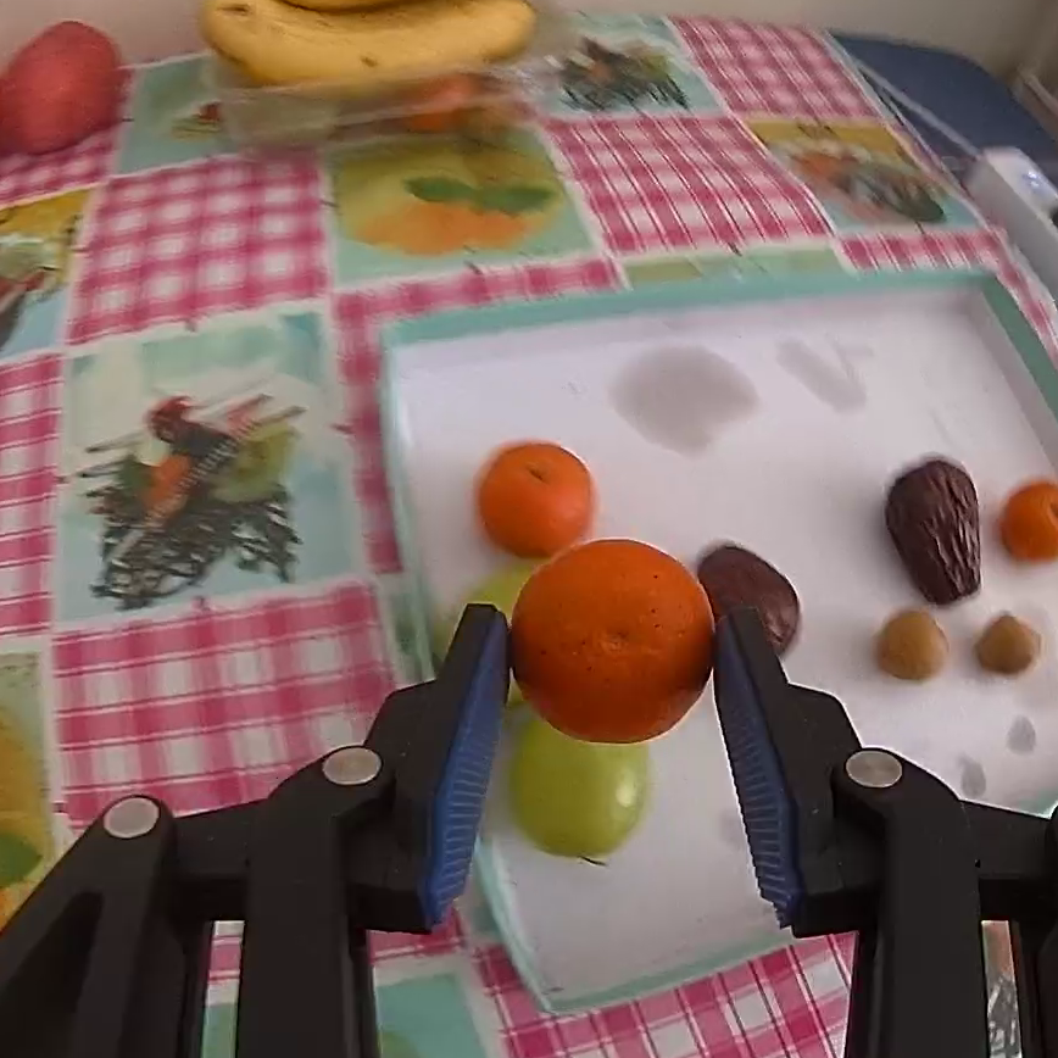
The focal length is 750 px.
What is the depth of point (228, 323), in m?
0.276
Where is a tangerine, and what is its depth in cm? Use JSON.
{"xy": [1040, 513], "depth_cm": 26.1}
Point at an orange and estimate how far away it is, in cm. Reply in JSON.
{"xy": [613, 623], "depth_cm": 11.0}
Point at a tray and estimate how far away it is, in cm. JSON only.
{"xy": [749, 413], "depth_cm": 29.4}
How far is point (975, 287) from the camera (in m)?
0.339
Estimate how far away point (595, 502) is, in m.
0.239
